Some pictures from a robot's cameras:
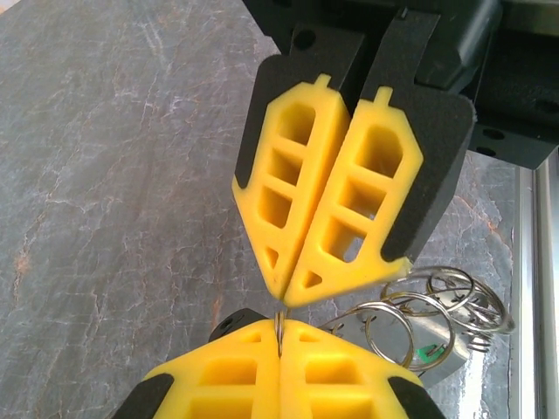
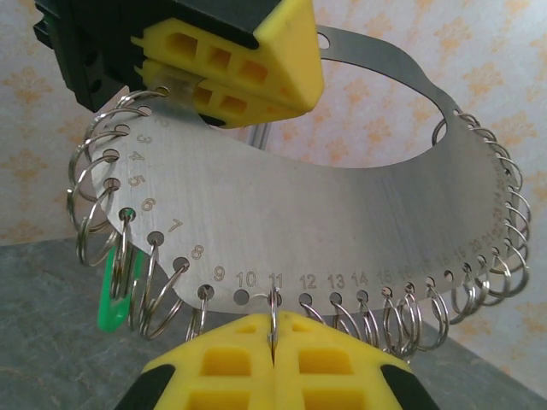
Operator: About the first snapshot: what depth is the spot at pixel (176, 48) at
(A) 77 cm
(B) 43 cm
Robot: B
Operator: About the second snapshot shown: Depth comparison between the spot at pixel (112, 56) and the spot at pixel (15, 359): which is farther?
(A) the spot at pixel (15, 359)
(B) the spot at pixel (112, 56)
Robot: A
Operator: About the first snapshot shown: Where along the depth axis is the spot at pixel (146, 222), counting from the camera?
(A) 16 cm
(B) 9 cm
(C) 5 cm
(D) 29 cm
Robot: D
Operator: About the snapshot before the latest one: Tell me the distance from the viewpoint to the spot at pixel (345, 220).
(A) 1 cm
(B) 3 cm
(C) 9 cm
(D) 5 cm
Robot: C
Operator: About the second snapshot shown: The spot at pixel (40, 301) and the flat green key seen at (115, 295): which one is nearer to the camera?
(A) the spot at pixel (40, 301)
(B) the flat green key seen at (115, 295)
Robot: B
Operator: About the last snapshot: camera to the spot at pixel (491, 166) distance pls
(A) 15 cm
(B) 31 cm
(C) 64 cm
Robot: A
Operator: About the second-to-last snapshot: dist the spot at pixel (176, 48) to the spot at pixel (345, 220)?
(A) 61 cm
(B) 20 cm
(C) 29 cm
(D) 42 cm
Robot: D
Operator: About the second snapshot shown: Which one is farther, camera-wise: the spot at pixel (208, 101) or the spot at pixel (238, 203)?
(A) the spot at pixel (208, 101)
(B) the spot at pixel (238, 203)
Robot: A
